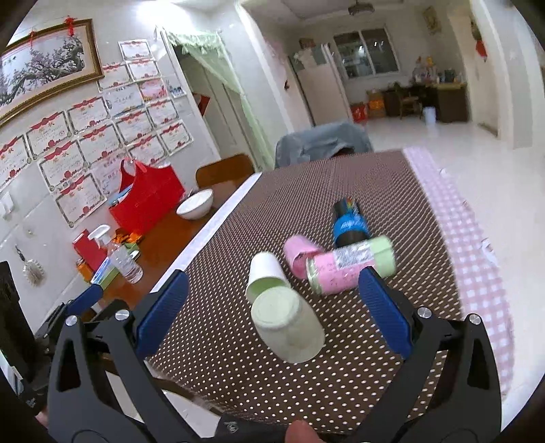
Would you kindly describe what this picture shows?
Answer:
A black gripper reaches towards several cups and bottle-like items on a brown dotted surface, in a bright room with framed pictures on the left wall.
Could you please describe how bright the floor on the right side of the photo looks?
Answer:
Very bright, almost washed out
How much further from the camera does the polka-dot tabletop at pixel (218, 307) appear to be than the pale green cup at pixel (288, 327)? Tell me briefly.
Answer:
I'd say 0.174m.
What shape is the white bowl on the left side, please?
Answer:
Round
